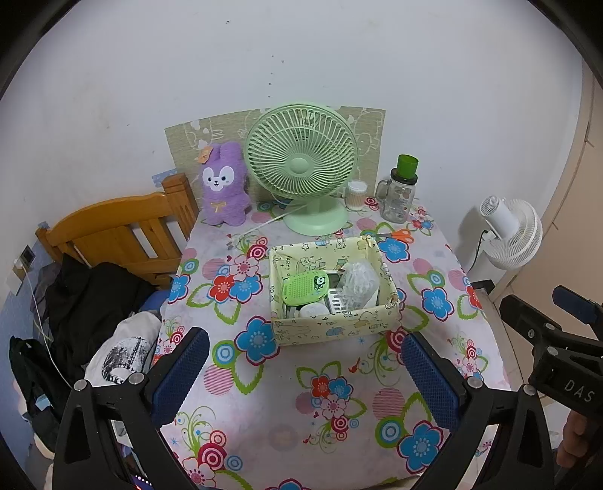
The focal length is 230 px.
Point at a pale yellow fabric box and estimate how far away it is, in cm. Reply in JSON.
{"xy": [321, 254], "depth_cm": 43.4}
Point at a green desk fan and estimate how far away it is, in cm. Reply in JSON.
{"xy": [300, 150], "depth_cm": 36.9}
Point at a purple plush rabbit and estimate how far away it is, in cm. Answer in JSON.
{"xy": [222, 176], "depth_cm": 53.4}
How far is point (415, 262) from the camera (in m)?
0.510
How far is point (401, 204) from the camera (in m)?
0.554
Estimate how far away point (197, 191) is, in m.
0.637
